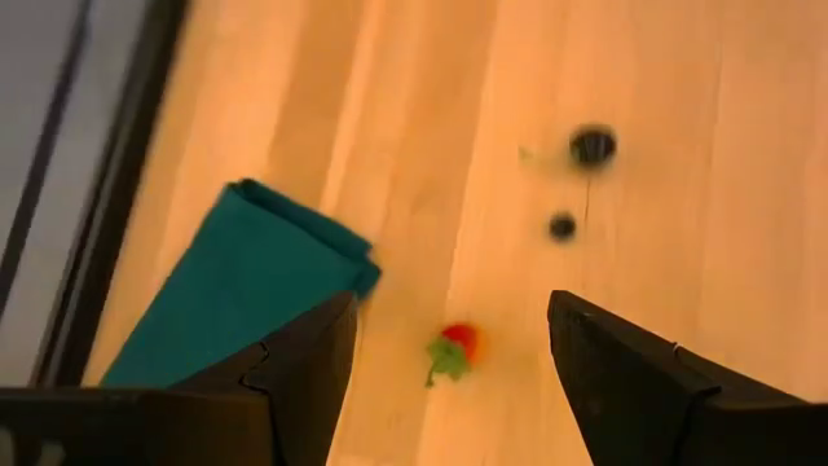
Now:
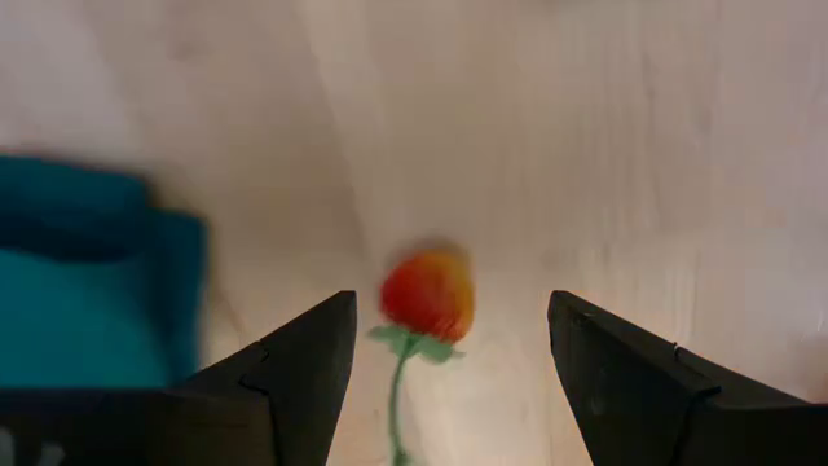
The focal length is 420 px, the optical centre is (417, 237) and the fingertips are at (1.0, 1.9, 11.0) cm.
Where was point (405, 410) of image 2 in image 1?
[429, 415]
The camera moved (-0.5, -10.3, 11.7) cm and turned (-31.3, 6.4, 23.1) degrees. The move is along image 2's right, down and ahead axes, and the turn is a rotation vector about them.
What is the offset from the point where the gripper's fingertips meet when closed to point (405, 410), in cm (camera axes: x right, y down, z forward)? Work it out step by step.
In image 1: (429, 415)
Lens distortion: small
With the camera's turn undone = (429, 415) rotated by (31.3, -6.4, -23.1) degrees = (402, 173)
Disparity in y = 173 − 410 = -237 px
Pixels from centre = 173 − 237 = -64 px
Depth = (focal length × move down − pixels from centre × move ahead) ÷ disparity = (420 × (-10.3) − (-64) × 11.7) ÷ (-237) = (-4326 − (-748.8)) ÷ (-237) = -3577.2 ÷ (-237) = 15.1 cm
Right of the camera = (x − centre x) × depth ÷ focal length = (405 − 417) × 15.1 ÷ 420 = -0.4 cm
Down from the camera = (y − centre y) × depth ÷ focal length = (410 − 237) × 15.1 ÷ 420 = 6.2 cm
From the fingertips = (right, down, depth) − fingertips = (-0.4, 6.2, 15.1) − (1.0, 1.9, 11.0) = (-1.4, 4.3, 4.1) cm
Is that point where the fingertips would close? no
